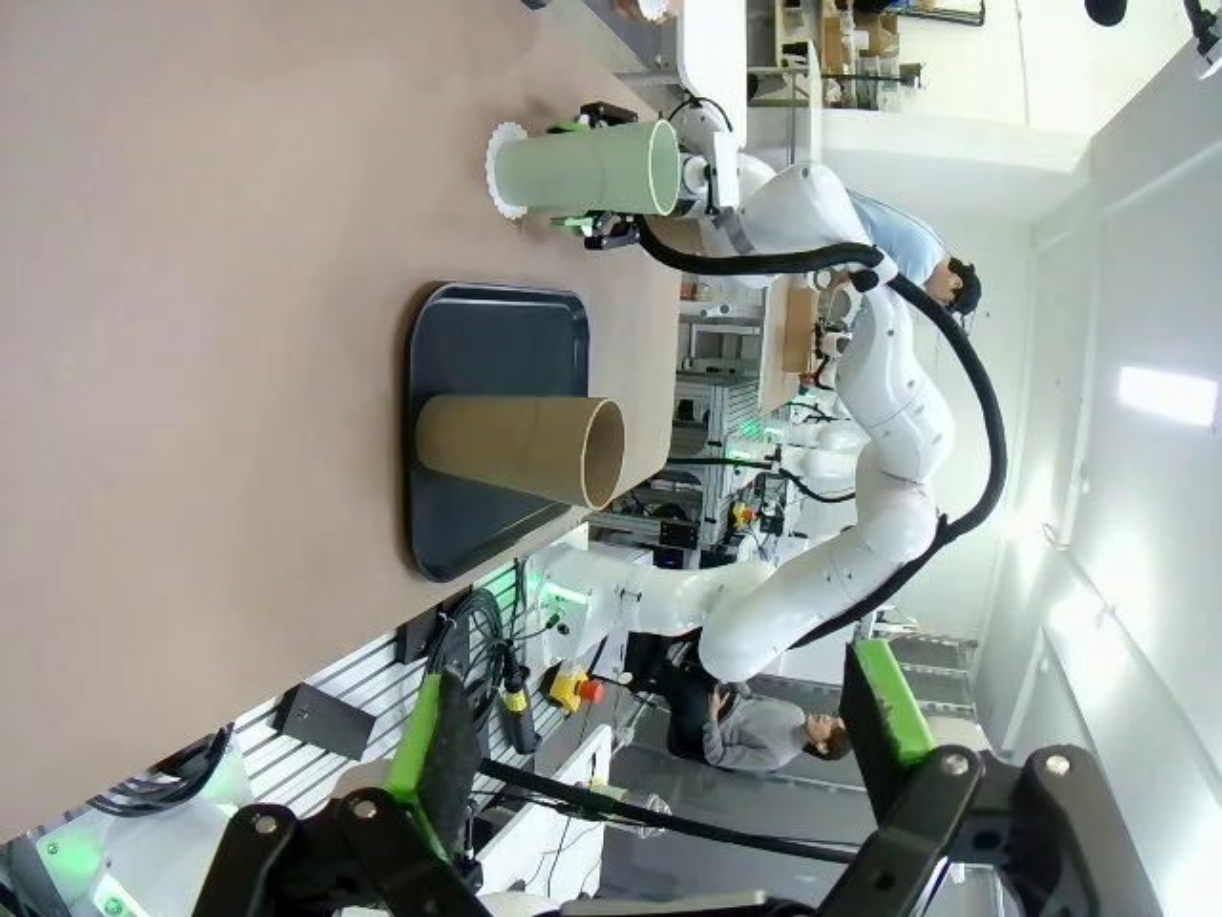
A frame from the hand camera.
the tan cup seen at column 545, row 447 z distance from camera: 19.7 in
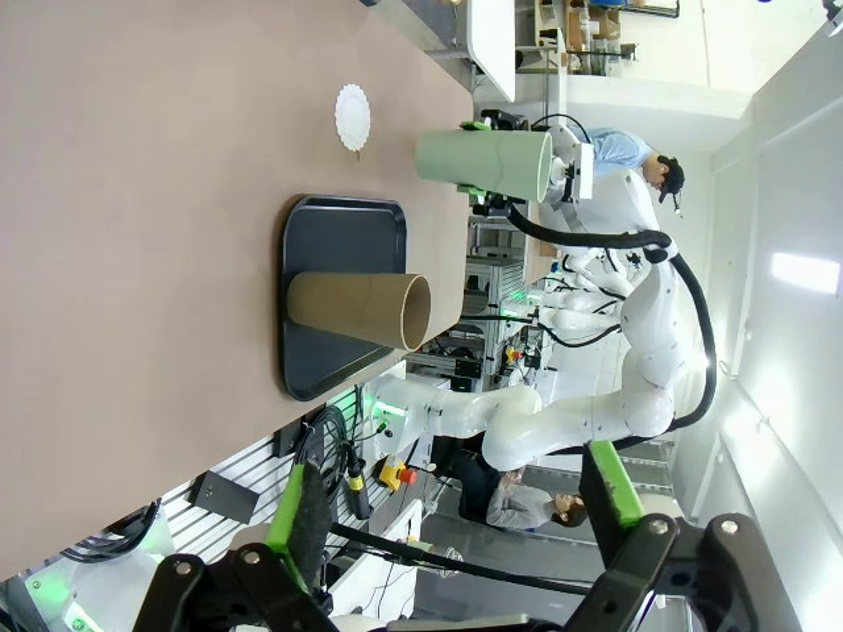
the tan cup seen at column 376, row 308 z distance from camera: 19.7 in
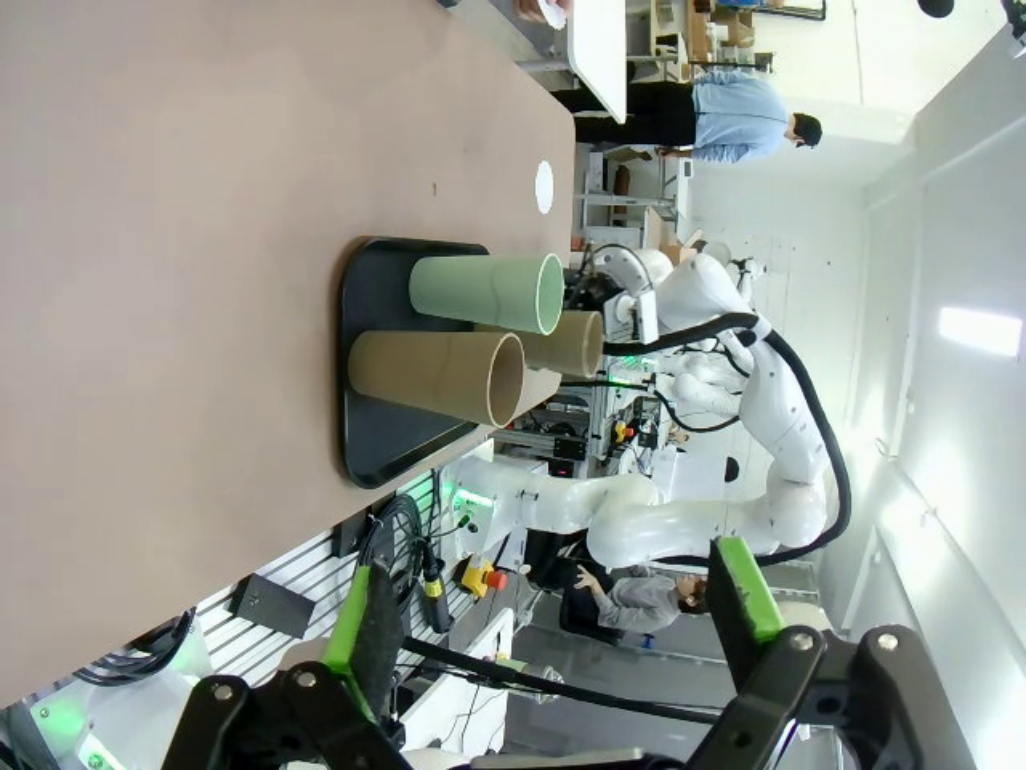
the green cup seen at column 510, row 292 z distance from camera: 23.0 in
